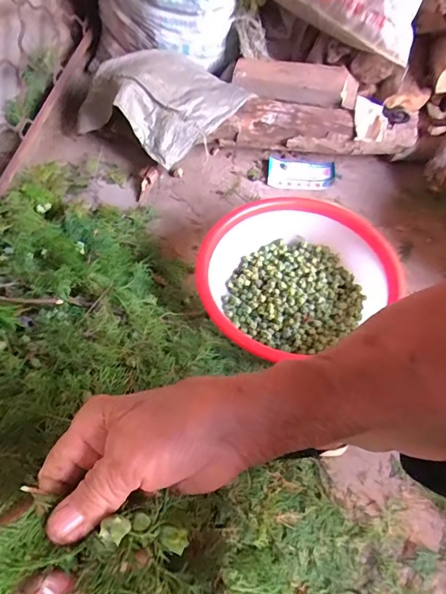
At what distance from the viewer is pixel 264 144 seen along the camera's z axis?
3.303 ft

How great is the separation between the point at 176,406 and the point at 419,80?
3.832 ft

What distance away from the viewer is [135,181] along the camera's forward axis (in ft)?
3.321

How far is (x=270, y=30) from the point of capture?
3.841 feet

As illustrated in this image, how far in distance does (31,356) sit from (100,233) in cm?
38.8

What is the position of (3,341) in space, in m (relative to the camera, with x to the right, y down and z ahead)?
(-0.284, 0.057, 0.549)

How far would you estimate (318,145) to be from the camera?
3.184 ft

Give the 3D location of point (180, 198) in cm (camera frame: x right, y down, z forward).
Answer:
(-10.0, -23.3, 100.3)

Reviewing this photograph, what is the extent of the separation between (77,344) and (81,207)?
0.479 m

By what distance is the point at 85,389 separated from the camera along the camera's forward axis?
1.740ft

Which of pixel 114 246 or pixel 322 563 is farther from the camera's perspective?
pixel 114 246

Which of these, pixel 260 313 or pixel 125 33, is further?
pixel 125 33

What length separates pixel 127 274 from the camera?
2.627 ft

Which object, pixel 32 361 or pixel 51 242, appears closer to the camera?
pixel 32 361

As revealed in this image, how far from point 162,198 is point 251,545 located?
2.419 feet

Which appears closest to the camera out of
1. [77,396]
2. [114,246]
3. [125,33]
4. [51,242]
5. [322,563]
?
[77,396]

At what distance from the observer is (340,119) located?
0.946 meters

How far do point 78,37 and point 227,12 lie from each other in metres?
0.448

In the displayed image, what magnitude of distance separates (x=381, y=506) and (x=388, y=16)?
928mm

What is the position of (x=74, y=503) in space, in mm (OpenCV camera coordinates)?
(-72, 101, 208)

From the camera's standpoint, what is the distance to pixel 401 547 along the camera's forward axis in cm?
64.1

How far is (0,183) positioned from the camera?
0.969 metres

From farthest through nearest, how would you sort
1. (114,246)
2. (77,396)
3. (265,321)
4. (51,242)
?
1. (114,246)
2. (265,321)
3. (51,242)
4. (77,396)
